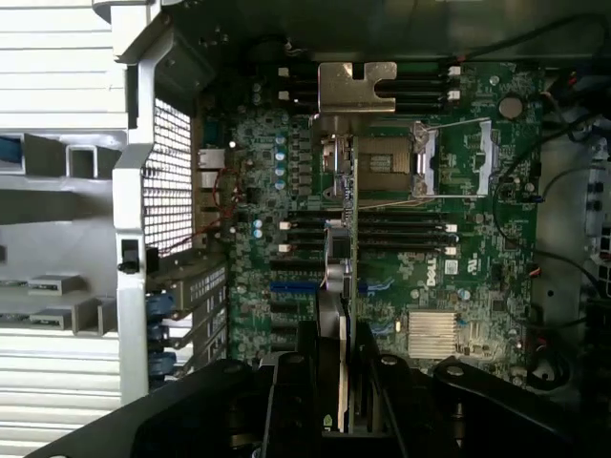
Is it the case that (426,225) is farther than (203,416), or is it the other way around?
(426,225)

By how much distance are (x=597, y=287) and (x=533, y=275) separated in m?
0.071

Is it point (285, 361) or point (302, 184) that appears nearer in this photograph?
point (285, 361)

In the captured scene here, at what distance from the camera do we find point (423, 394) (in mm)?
90

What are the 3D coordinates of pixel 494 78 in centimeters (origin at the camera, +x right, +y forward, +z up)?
(16.7, 32.8, 13.6)

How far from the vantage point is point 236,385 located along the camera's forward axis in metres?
0.096

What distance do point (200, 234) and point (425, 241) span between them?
0.664 ft

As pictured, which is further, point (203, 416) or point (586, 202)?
point (586, 202)

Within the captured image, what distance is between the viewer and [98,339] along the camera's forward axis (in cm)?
39.7

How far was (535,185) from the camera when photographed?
33.2 cm

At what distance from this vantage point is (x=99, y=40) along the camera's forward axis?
37.5 centimetres

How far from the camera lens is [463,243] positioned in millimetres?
342

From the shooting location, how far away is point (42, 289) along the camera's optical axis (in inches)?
14.53

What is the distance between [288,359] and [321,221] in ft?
0.786

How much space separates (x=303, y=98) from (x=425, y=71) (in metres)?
0.111

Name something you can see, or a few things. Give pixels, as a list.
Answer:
- gpu (341, 277)

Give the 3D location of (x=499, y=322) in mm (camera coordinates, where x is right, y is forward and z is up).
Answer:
(180, 345, -83)

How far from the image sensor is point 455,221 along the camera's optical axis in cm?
34.1
